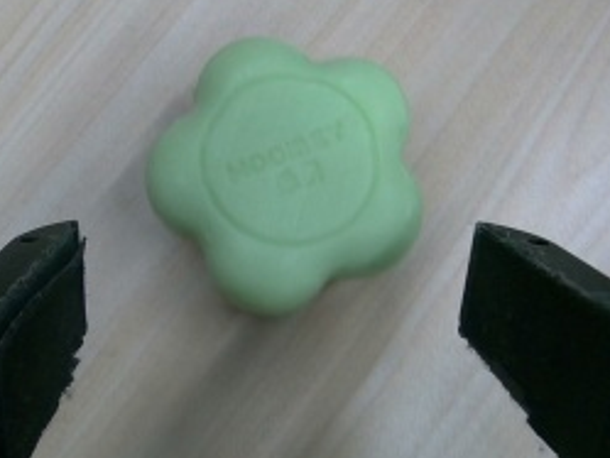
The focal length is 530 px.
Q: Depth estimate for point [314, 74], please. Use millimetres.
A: ~124 mm
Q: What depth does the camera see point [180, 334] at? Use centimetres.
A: ~14.5 cm
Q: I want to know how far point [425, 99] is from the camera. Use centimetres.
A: ~16.0 cm
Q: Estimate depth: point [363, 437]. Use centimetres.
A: ~14.6 cm
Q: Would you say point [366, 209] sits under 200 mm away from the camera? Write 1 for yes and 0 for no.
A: 1
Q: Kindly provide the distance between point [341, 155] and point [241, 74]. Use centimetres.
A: ~3.0 cm
